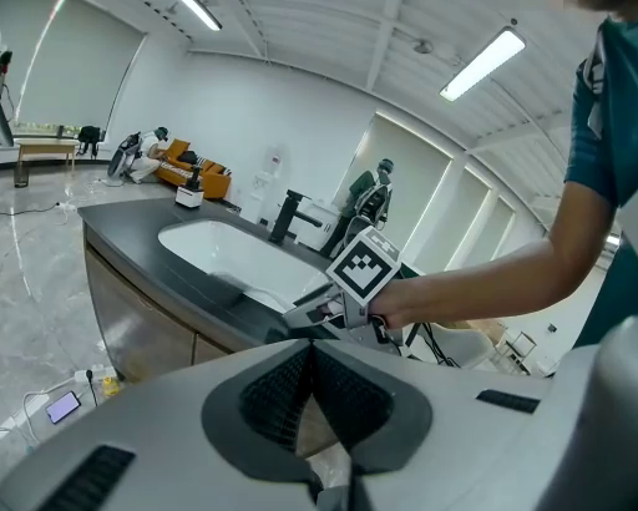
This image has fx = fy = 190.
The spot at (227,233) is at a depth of 61 centimeters.
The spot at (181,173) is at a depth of 250 centimeters.
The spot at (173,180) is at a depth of 252 centimeters.
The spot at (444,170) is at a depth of 287 centimeters.
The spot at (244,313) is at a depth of 30 centimeters.
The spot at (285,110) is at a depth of 268 centimeters.
